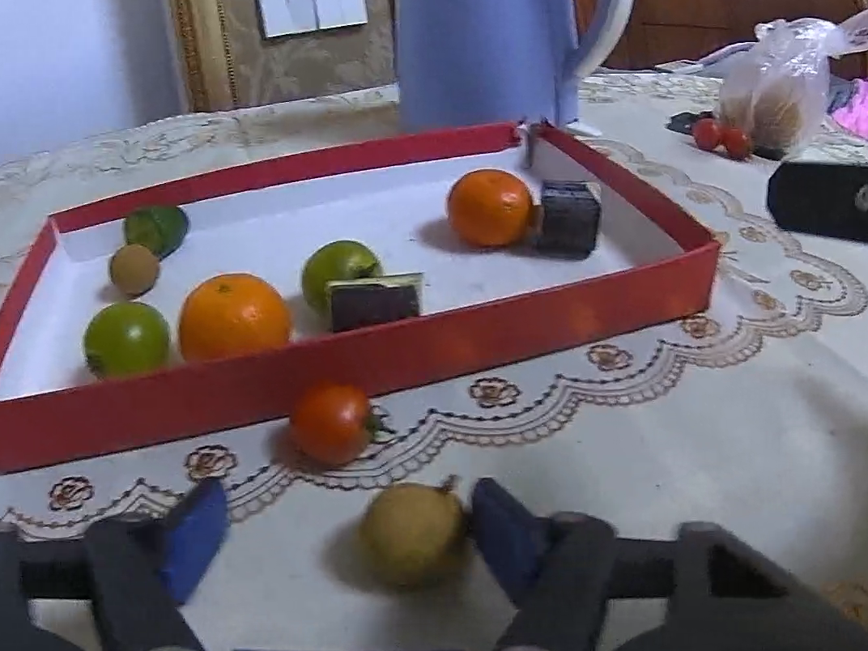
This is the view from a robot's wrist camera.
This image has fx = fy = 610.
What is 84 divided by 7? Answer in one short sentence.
84 divided by 7 is 12.

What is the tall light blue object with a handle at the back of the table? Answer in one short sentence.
It is a light blue pitcher.

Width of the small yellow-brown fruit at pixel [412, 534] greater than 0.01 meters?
Yes

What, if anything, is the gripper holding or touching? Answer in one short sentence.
The gripper's jaws are on either side of a small, round, yellow-brown fruit that is resting on the table.

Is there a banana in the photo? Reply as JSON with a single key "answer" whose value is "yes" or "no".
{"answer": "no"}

